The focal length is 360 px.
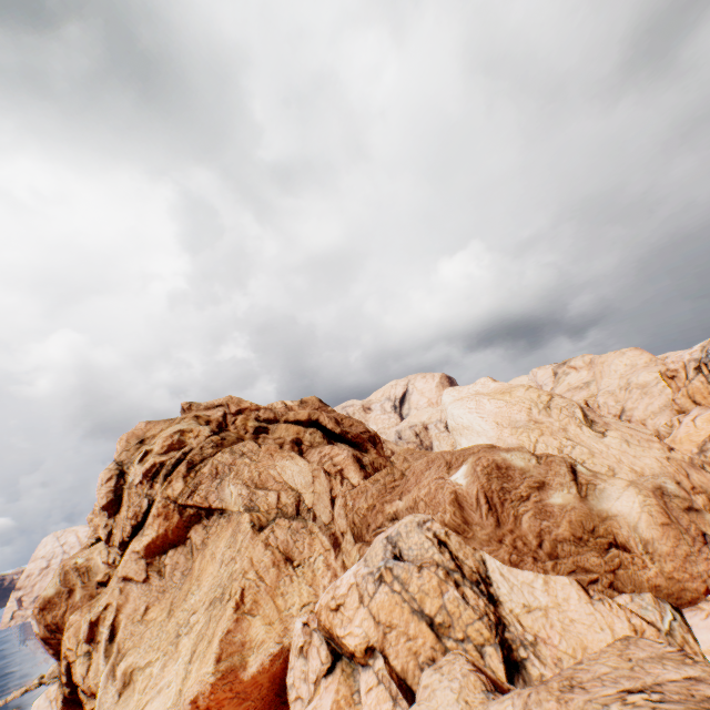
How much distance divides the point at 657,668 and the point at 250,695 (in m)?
25.4

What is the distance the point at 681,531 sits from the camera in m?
22.3

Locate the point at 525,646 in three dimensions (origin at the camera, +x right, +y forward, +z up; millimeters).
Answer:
(9226, 19234, -15778)

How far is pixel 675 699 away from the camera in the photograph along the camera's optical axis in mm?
4492

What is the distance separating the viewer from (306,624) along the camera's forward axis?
23.5m

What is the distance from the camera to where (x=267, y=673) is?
22.2 metres

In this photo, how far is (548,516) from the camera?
23.5 m

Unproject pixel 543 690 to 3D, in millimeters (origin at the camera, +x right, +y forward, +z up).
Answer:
(2837, 5355, -5063)

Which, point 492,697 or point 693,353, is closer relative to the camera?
point 492,697

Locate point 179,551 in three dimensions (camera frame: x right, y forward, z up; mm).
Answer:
(-13993, 28250, -15670)

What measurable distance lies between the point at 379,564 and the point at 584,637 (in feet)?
37.8

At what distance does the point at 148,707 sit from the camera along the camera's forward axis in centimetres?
2078

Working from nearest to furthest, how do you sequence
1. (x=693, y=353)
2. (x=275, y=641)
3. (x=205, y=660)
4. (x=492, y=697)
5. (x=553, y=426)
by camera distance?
(x=492, y=697)
(x=205, y=660)
(x=275, y=641)
(x=553, y=426)
(x=693, y=353)

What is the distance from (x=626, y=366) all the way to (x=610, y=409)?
33.5 feet

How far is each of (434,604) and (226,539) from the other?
53.2 ft

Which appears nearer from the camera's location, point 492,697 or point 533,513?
point 492,697

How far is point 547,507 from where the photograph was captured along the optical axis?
23875mm

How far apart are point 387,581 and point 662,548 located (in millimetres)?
17107

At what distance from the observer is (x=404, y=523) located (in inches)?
982

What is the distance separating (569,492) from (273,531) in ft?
71.9

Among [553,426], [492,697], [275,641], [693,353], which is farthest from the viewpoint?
[693,353]

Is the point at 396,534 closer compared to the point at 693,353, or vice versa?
the point at 396,534

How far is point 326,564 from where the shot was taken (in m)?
27.5
